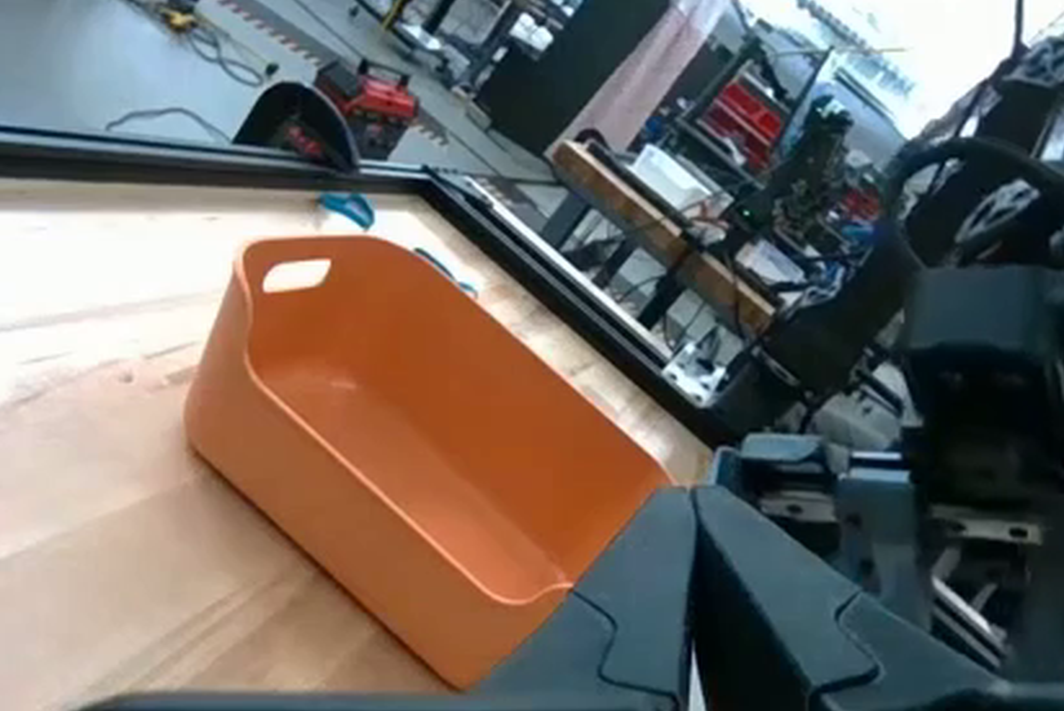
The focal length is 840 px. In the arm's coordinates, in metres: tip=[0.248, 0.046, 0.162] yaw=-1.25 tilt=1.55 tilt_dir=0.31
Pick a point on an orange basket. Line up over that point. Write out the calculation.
Orange basket: pixel (422, 453)
Going straight down, the gripper lands: below the picture
Offset right in the picture: about -0.010 m
Offset up in the picture: about 0.295 m
Picture right, in the arm's axes = (cos(yaw), sin(yaw)) = (cos(-1.25), sin(-1.25)) = (0.315, -0.949)
Picture up, in the arm's axes = (-sin(yaw), cos(yaw)) = (0.949, 0.315)
Move = offset right * picture right + offset up * picture up = -0.010 * (0.315, -0.949) + 0.295 * (0.949, 0.315) = (0.277, 0.102) m
Goal = tip + move = (0.248, 0.046) + (0.277, 0.102) = (0.525, 0.148) m
Distance to move = sqrt(0.277^2 + 0.102^2) = 0.295 m
Lined up before the move (within 0.02 m)? 0.295 >= 0.02, so no
